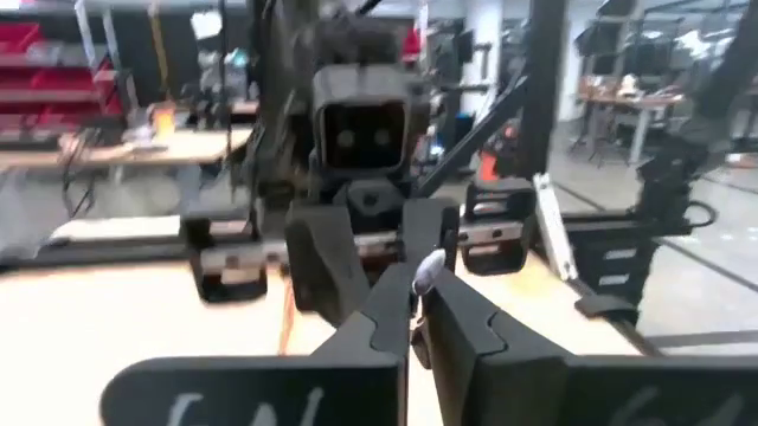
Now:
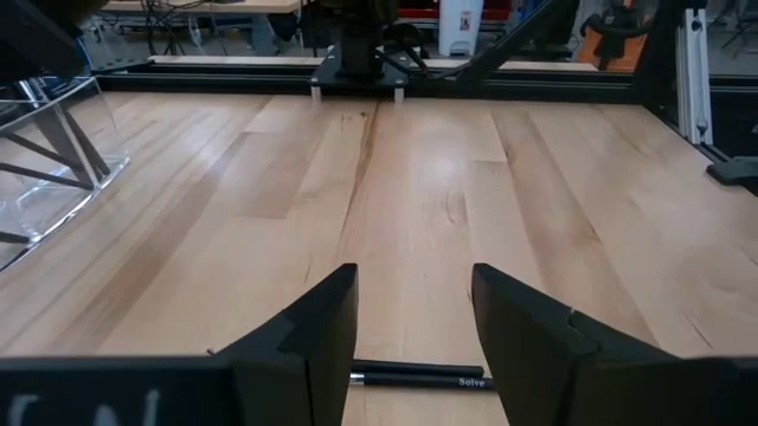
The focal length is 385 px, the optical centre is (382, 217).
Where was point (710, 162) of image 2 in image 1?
[576, 298]
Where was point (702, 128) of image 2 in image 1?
[567, 266]
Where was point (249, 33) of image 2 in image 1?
[173, 168]
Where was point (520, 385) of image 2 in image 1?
on the gripper
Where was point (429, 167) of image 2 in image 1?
hidden
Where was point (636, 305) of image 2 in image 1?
out of view
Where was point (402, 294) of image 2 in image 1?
out of view
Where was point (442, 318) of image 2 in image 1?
out of view
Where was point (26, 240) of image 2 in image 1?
out of view
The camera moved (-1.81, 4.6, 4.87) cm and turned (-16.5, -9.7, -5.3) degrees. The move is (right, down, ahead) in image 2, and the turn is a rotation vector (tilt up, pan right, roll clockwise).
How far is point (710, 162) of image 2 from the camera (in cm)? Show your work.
Same point in image 1: (576, 298)
Lens distortion: small
Corrected for the turn = (576, 298) rotated by (16.5, 9.7, 5.3) degrees = (655, 210)
Shift in x = 655 - 710 = -55 px
Pixels from centre = 655 - 382 = 273 px
Depth = (focal length × move right - pixels from centre × move ahead) / shift = (385 × (-1.81) - 273 × 4.87) / (-55) = (-696.85 - 1329.51) / (-55) = -2026.36 / (-55) = 36.8 cm
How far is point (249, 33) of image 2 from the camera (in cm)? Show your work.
Same point in image 1: (173, 168)
Lens distortion: small
Corrected for the turn = (173, 168) rotated by (16.5, 9.7, 5.3) degrees = (248, 39)
Shift in y = 39 - 33 = 6 px, too small to triangulate
Depth ≈ 211.1 cm
